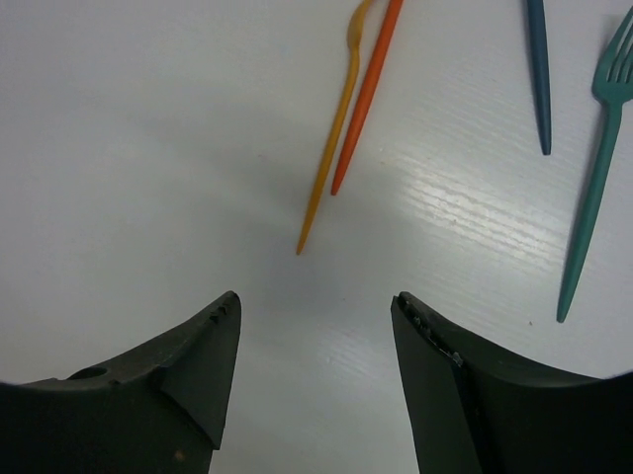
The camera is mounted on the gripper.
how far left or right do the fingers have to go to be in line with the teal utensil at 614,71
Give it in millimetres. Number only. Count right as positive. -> +170
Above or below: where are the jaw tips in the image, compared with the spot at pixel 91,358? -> above
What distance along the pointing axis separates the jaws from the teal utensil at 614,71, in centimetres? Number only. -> 12.9
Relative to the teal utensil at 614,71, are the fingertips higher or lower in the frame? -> lower
